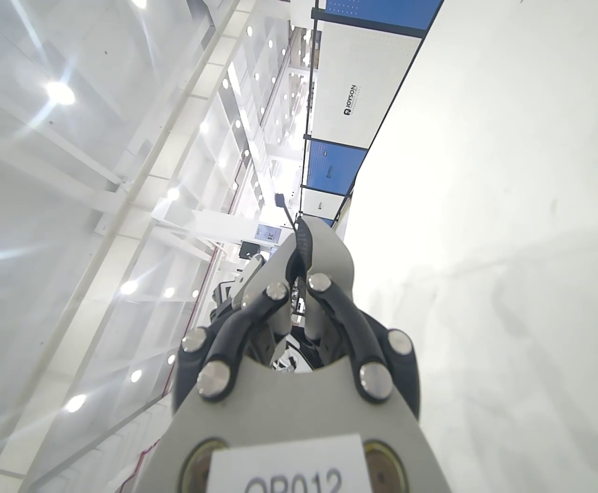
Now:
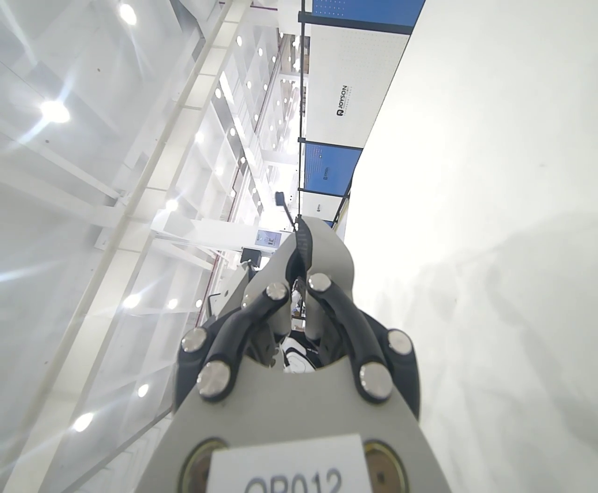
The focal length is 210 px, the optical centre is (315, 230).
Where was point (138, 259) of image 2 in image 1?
[137, 246]
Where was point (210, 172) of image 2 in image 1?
[213, 163]
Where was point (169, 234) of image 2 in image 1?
[170, 223]
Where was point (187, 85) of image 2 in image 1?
[195, 73]
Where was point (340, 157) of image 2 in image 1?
[345, 156]
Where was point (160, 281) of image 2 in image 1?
[158, 269]
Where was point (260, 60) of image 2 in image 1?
[270, 52]
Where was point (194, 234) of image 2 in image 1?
[194, 224]
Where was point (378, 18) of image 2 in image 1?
[391, 19]
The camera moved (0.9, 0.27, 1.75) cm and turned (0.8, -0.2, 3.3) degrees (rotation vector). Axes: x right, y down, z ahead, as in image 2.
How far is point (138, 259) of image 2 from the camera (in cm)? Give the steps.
Match in image 1: (137, 246)
Lens distortion: small
With the camera's turn undone = (137, 246) rotated by (-0.8, 0.2, -3.3) degrees = (139, 259)
Disparity in x = 139 − 138 = 1 px, too small to triangulate
Depth ≈ 295.5 cm
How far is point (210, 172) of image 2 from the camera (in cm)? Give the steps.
Match in image 1: (213, 163)
Lens distortion: small
With the camera's turn undone = (213, 163) rotated by (-0.8, 0.2, -3.3) degrees = (211, 172)
Disparity in x = 211 − 210 = 1 px, too small to triangulate
Depth ≈ 437.2 cm
